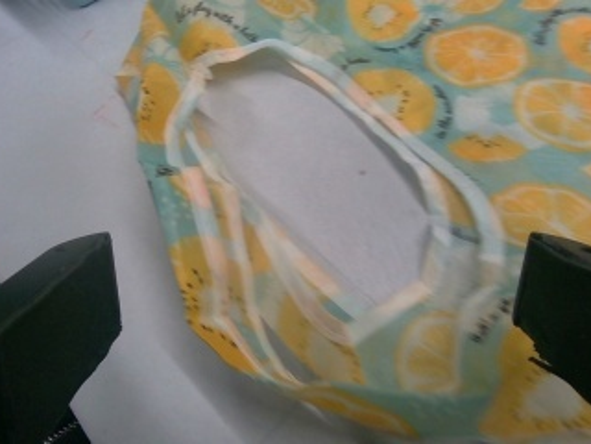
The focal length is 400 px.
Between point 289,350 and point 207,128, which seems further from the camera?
point 207,128

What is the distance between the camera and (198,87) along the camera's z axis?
18.0 centimetres

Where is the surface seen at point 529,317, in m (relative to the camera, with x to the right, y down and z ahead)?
(0.051, 0.021, 0.090)

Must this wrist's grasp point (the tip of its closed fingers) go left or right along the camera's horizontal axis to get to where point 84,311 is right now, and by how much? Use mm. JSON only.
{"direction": "left", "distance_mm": 44}

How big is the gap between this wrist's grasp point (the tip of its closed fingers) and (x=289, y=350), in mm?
42

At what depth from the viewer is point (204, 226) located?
0.429 ft

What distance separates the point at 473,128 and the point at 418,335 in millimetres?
114

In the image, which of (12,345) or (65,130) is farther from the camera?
(65,130)

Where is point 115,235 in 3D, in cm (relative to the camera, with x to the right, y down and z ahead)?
(-8.4, 0.6, 18.3)

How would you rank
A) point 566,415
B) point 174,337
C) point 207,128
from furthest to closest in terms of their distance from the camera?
1. point 207,128
2. point 174,337
3. point 566,415

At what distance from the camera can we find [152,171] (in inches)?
5.27

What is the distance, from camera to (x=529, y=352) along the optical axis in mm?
104

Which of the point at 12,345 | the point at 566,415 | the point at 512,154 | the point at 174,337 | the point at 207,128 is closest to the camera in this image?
the point at 12,345

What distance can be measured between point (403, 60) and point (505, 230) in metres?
0.116

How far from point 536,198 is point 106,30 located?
277 millimetres

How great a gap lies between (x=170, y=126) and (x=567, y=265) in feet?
0.472

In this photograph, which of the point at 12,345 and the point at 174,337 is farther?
the point at 174,337

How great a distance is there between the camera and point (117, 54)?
253 millimetres

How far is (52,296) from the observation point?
6.4 cm

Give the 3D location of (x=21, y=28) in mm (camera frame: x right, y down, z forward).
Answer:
(-197, -138, 277)

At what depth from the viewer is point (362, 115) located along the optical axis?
20.7cm

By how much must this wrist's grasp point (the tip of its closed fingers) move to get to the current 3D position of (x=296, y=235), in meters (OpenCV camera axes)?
(-0.004, 0.000, 0.062)

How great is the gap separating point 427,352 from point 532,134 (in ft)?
0.417

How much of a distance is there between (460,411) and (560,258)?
4.7 centimetres

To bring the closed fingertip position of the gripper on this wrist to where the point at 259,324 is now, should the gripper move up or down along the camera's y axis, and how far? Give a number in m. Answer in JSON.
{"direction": "down", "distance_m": 0.029}

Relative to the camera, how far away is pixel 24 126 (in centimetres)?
22.5

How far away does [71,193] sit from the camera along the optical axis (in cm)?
19.8
